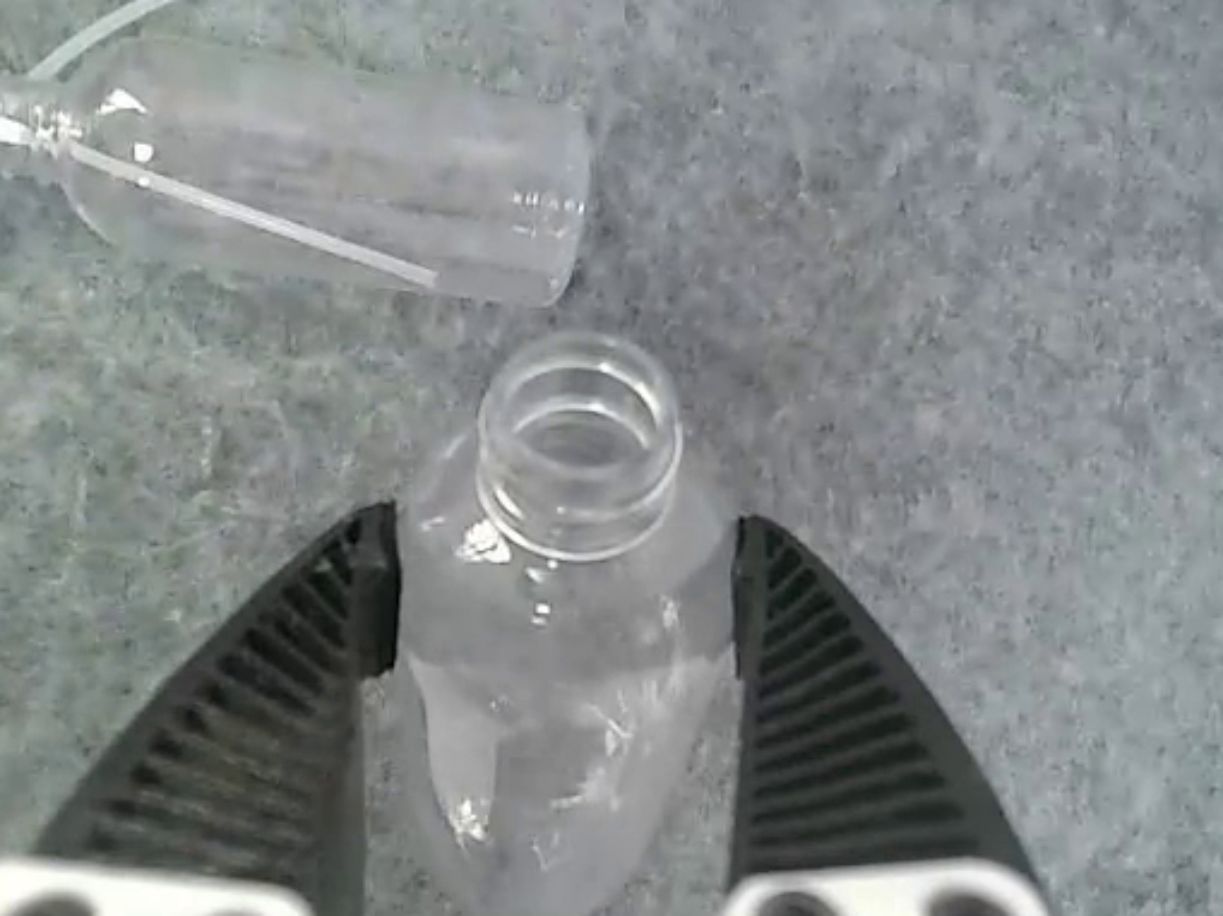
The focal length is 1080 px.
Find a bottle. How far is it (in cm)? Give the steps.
Pixel: (198, 155)
Endpoints: (184, 262), (210, 47)
Span in pixels = sqrt((210 - 184)**2 + (262 - 47)**2) = 217 px
Actual span ~ 4.5 cm
Distance = focal length * actual span / span in pixels = 1080 * 4.5 / 217 = 22.4 cm
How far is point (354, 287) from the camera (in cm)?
23.8
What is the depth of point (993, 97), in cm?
30.1
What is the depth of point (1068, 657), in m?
0.291
